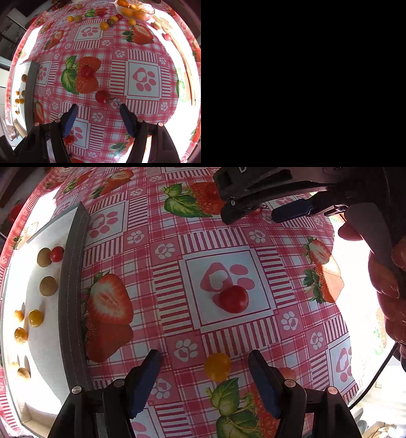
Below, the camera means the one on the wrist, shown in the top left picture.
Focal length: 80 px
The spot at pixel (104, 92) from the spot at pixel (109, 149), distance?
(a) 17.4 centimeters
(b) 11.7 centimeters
b
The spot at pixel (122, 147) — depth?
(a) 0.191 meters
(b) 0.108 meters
b
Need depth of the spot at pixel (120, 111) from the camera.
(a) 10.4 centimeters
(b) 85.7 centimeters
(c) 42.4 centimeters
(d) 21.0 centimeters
a
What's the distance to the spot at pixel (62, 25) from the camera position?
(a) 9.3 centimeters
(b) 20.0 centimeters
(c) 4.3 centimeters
b
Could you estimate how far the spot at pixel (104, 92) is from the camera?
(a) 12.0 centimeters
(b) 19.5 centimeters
a
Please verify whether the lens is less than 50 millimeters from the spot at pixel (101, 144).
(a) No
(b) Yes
a
